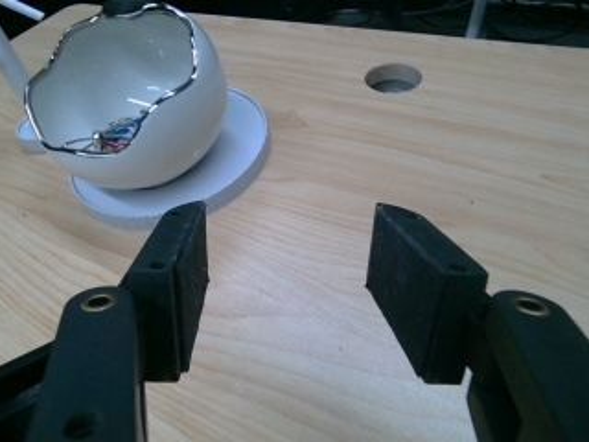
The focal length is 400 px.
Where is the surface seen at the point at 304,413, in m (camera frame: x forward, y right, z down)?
(0.197, 0.005, 0.094)

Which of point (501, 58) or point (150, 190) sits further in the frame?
point (501, 58)

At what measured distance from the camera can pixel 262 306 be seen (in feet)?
0.772

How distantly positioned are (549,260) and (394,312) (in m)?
0.188

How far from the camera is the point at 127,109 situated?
1.020ft

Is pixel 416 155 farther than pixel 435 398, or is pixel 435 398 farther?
pixel 416 155

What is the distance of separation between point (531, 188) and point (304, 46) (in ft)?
0.875

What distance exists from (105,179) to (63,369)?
0.729 ft

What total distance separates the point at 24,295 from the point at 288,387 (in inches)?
7.46

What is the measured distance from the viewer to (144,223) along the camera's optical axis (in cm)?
27.7

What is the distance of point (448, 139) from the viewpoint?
312mm

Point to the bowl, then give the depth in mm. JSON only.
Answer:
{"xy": [135, 91], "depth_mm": 311}

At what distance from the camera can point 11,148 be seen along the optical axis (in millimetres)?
367

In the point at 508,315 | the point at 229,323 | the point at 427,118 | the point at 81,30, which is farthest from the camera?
the point at 427,118

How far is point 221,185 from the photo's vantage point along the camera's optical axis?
0.284 metres

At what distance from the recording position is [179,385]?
0.209m

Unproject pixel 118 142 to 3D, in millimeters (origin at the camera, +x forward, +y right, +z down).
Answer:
(290, -133, -59)

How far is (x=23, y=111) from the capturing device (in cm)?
41.1
